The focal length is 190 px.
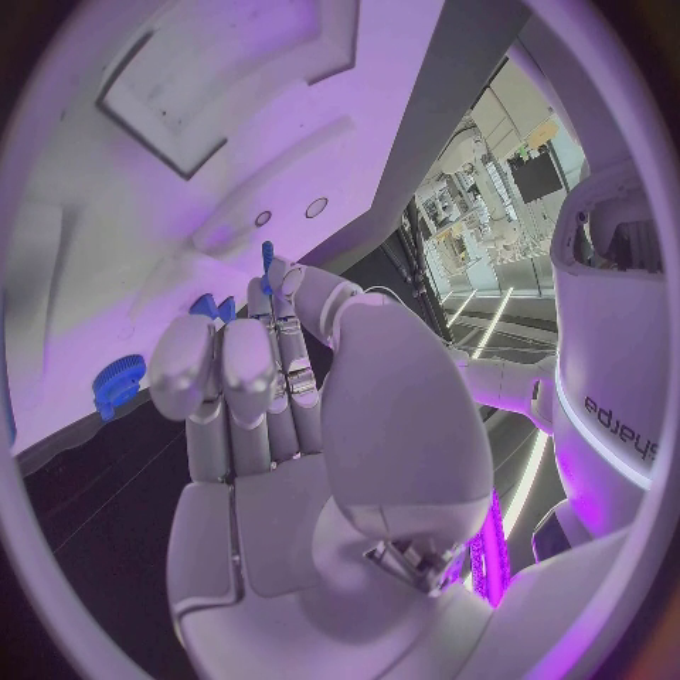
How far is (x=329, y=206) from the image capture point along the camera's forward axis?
6.68 inches

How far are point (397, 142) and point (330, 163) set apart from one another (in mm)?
78

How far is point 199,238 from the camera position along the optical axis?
0.301ft

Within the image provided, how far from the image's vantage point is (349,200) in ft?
0.614

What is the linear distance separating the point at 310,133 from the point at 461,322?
4535mm

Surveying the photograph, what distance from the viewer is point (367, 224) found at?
32.5cm

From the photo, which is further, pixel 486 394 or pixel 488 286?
pixel 488 286

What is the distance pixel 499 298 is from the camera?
3.079 metres

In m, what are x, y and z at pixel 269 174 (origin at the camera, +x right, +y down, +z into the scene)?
(-0.035, -0.073, 0.089)

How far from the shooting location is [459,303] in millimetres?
3668

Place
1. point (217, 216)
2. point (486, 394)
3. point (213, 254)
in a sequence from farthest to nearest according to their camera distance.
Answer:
point (486, 394) → point (213, 254) → point (217, 216)

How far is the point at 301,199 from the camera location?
0.129m

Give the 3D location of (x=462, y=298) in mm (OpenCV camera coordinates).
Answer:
(2865, -734, 3669)

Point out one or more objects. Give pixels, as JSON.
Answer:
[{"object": "thin blue pin", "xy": [267, 258]}]

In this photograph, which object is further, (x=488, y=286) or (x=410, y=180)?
(x=488, y=286)

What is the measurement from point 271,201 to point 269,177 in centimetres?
2.0

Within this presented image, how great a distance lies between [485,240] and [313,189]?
3578mm

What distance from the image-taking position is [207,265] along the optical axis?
0.117 metres
